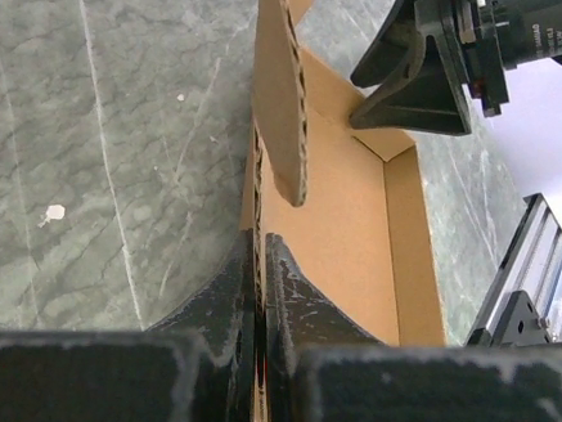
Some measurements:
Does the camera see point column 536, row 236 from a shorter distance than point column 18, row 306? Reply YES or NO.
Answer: NO
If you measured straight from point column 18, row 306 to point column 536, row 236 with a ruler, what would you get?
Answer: ~54.2 cm
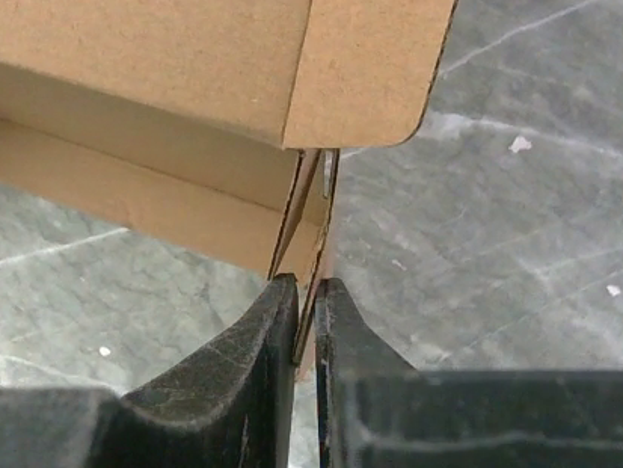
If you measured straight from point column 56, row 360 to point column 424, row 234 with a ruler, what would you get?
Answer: ~16.4 cm
